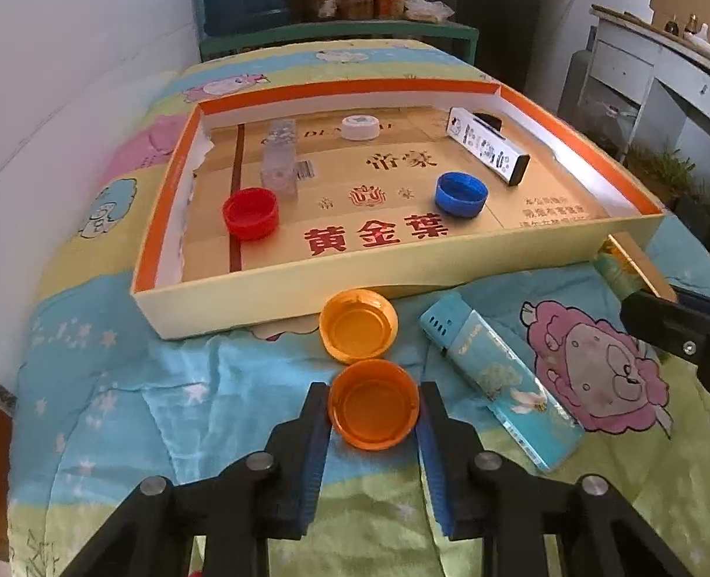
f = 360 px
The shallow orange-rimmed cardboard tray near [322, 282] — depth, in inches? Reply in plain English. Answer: Relative to the camera, the shallow orange-rimmed cardboard tray near [322, 282] sits at a depth of 5.4 inches.
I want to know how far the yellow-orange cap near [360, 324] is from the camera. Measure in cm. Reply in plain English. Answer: Measured from the camera, the yellow-orange cap near [360, 324] is 14.5 centimetres away.
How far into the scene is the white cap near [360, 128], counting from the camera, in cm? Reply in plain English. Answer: Seen from the camera, the white cap near [360, 128] lies at a depth of 25.1 centimetres.
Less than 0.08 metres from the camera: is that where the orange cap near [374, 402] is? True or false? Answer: false
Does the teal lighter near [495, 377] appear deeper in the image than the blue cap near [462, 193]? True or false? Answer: false
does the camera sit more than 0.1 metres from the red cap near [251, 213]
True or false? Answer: true
